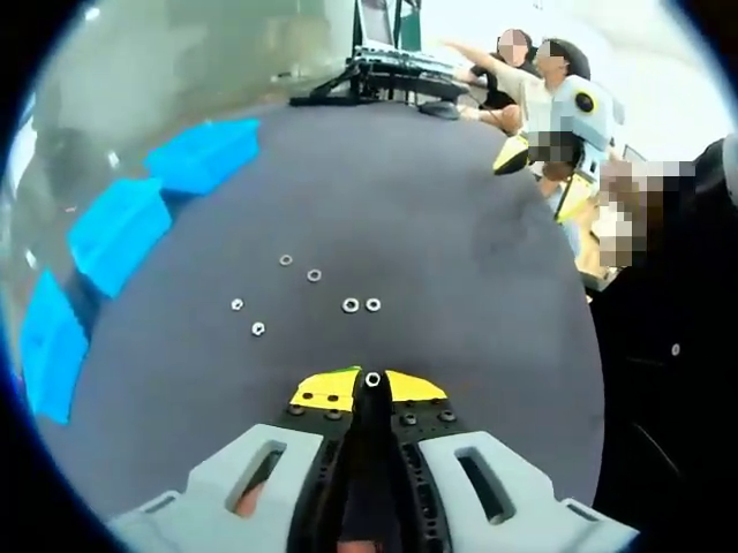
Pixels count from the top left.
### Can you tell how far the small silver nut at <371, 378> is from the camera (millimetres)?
121 millimetres

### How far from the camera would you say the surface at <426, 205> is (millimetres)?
226 millimetres

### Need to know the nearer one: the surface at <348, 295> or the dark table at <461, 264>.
The surface at <348, 295>

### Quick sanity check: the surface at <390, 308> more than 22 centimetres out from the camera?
Nope

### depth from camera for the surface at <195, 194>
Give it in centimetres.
22.5 centimetres

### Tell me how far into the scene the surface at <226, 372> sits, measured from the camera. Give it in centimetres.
11.3 centimetres

